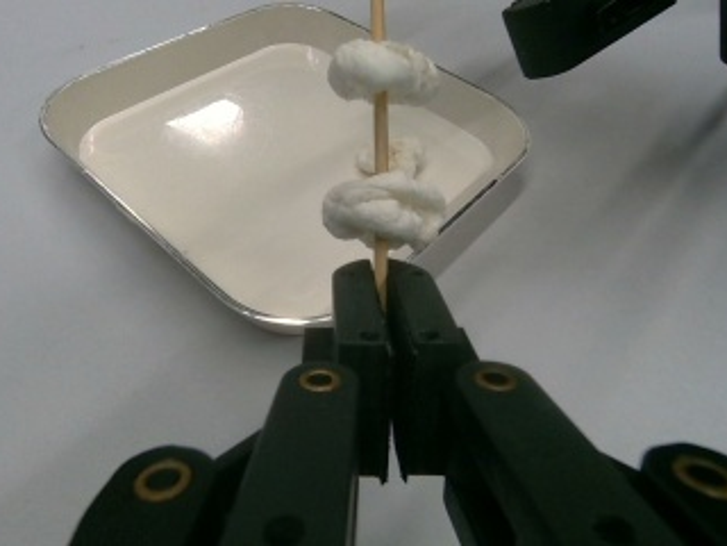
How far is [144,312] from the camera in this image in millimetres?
150

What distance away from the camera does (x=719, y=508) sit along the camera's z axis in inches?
2.09

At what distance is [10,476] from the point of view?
0.116 metres

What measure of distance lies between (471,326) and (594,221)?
0.079m

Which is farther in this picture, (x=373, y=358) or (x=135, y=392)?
(x=135, y=392)

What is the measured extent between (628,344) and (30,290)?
0.642 ft

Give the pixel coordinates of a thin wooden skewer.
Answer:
[380,112]

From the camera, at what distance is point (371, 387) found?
7.6cm

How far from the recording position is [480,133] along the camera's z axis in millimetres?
223

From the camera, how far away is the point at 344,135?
0.702 feet

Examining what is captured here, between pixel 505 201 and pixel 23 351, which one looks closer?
pixel 23 351

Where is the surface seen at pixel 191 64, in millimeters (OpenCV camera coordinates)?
(-79, -96, 221)

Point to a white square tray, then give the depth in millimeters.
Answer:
(71, 112), 184 millimeters

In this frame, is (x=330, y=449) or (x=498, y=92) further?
(x=498, y=92)

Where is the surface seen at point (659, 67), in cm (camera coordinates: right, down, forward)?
(16.9, -11.8, 29.4)

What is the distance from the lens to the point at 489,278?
0.179m

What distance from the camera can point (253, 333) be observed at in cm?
15.1

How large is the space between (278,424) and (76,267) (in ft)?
0.426

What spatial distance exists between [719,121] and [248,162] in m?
0.239
